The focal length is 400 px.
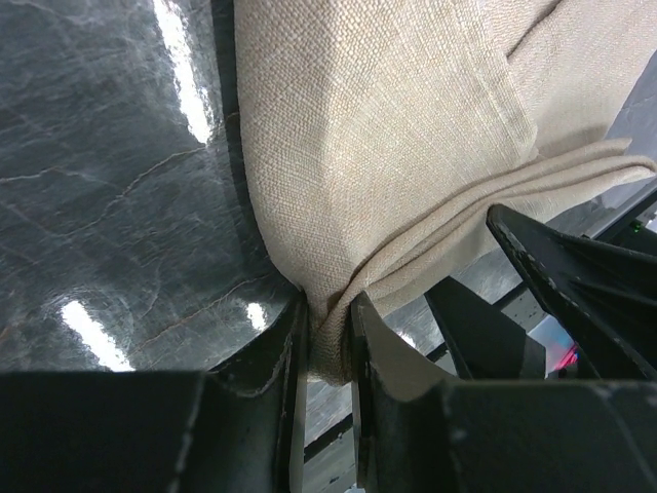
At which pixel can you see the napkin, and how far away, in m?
(390, 135), 0.134 m

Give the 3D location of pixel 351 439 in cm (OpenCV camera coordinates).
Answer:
(1.2, 13.8, 29.0)

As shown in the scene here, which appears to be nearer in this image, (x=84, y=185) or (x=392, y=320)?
(x=84, y=185)

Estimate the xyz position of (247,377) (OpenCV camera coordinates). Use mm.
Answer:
(-16, 23, 73)

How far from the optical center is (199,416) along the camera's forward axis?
35mm

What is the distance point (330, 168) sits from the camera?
0.399 feet

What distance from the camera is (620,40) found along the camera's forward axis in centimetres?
19.2

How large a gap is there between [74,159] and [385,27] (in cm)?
8.2

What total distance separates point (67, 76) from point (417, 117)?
0.332 feet

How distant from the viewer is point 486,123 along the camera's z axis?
16.0cm

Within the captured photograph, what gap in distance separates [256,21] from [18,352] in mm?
96

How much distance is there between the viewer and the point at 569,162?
0.21 meters

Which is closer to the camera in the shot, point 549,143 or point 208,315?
point 208,315

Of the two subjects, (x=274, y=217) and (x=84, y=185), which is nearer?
(x=84, y=185)

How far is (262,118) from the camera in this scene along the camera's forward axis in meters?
0.10

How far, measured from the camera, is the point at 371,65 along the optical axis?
111mm

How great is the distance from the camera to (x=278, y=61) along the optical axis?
0.304 ft
